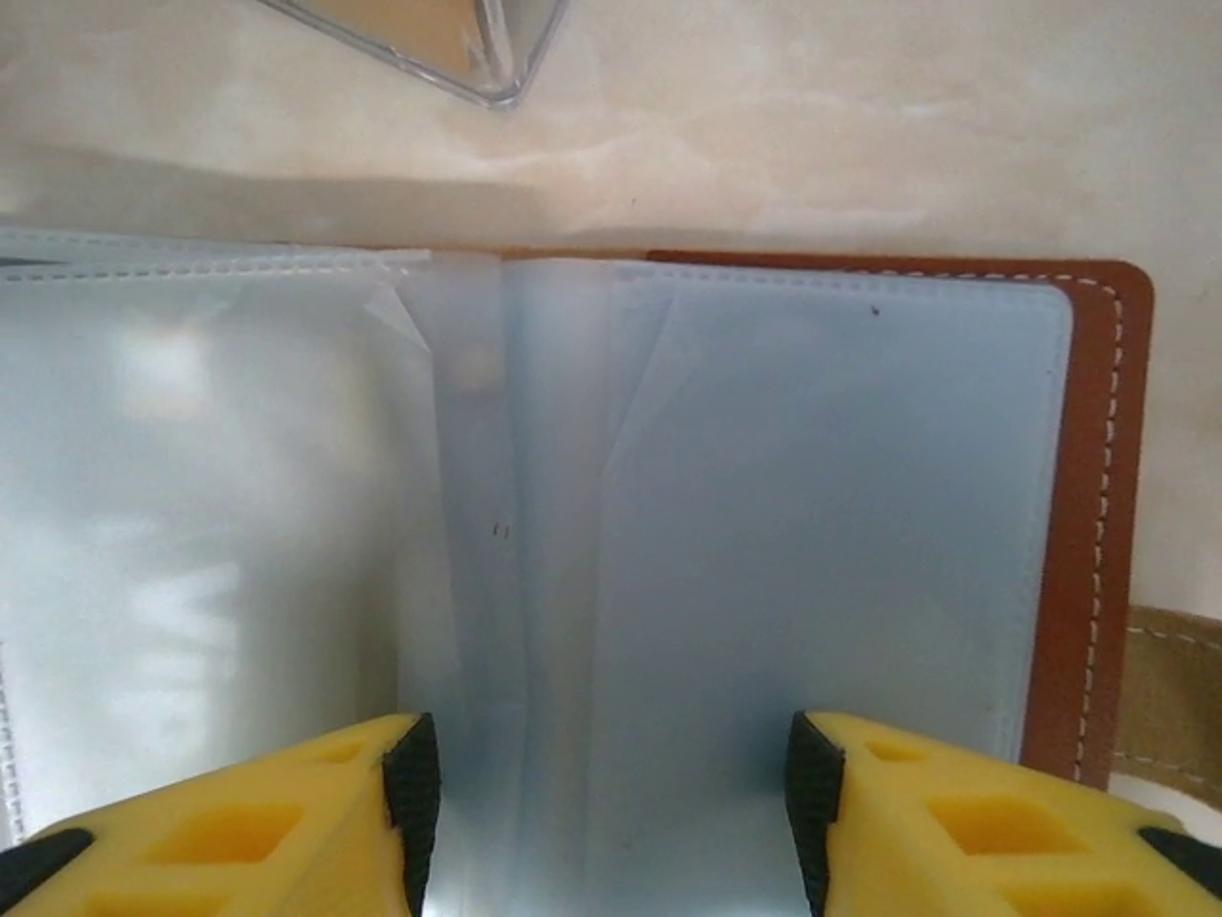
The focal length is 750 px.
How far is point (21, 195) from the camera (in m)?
0.098
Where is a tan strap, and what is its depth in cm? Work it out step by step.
Position in the image: (1169, 744)
Edge pixels: (1168, 612), (1168, 786)
Span in the image = 786 - 612 = 174 px
Actual span: about 2.1 cm
Distance = focal length * actual span / span in the image = 750 * 2.1 / 174 = 9.1 cm
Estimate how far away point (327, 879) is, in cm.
6.1
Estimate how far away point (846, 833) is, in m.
0.073
